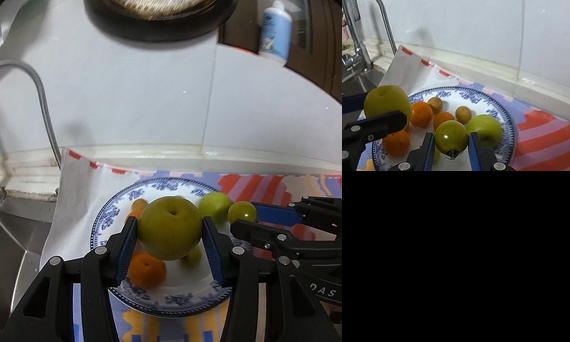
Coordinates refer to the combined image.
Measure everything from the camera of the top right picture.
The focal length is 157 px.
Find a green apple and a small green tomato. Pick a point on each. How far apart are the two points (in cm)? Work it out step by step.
Green apple: at (484, 130), depth ~ 18.4 cm
Small green tomato: at (451, 136), depth ~ 11.2 cm
Difference in the image plane ~ 4.2 cm
Depth difference = 18.4 - 11.2 = 7.2 cm
Straight-line distance = sqrt(difference in the image plane**2 + depth difference**2) = sqrt(4.2**2 + 7.2**2) = 8.3 cm
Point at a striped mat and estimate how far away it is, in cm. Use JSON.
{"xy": [562, 148], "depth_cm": 18.2}
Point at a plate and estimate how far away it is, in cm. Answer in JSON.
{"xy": [499, 107], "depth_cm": 25.2}
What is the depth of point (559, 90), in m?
0.210
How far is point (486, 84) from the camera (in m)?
0.298
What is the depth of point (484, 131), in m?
0.184
